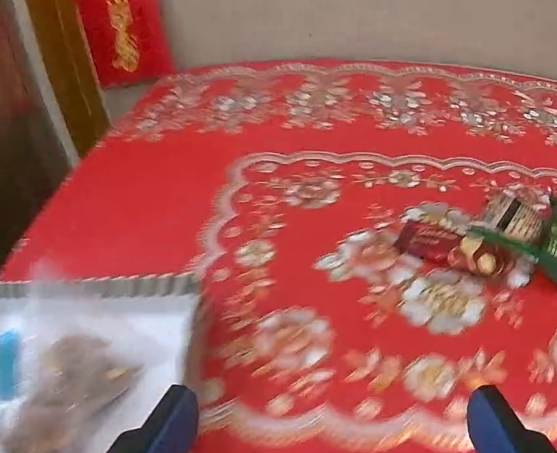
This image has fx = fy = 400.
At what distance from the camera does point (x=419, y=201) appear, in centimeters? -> Approximately 32.6 cm.
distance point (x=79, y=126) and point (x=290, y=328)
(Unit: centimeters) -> About 64.5 cm apart.
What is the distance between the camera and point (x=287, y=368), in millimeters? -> It's 227 mm away.
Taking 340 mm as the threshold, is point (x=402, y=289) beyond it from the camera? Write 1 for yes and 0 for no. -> 0
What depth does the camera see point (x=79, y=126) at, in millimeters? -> About 688 mm.
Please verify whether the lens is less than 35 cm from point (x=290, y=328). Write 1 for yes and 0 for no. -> 1
